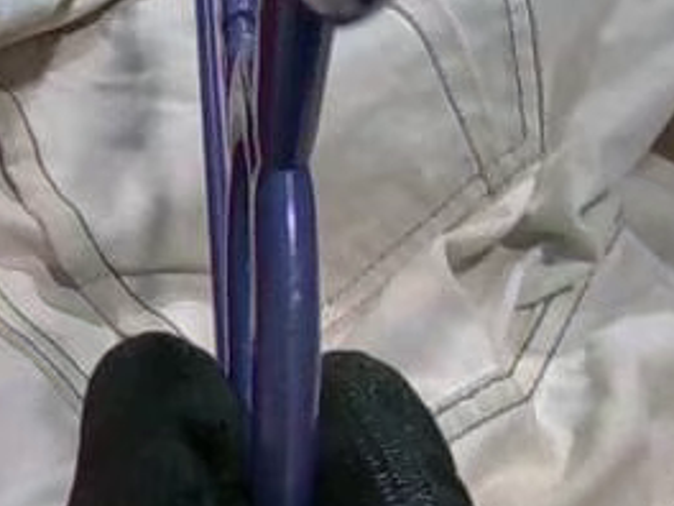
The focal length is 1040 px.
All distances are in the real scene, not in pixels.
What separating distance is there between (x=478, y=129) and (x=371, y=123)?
3.3cm

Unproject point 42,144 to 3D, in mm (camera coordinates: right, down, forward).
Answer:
(-81, -29, 280)

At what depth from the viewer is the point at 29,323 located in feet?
0.791

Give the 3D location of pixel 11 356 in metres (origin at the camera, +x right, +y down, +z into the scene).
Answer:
(-0.074, 0.024, 0.228)

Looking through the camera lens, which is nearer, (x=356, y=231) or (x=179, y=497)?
(x=179, y=497)

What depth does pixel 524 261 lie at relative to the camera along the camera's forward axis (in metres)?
0.292

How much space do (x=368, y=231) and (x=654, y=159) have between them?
0.117 m

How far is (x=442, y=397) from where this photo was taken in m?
0.234

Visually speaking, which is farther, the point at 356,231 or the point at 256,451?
the point at 356,231

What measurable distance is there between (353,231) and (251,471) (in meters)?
0.204

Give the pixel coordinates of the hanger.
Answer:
[259,272]

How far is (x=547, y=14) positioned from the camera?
0.307 meters

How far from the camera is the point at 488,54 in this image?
0.977 ft

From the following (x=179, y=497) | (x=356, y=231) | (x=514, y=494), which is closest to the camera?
(x=179, y=497)

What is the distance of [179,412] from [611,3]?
269 mm

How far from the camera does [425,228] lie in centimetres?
28.6

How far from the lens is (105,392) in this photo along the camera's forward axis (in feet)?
0.260

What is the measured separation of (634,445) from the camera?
0.794ft
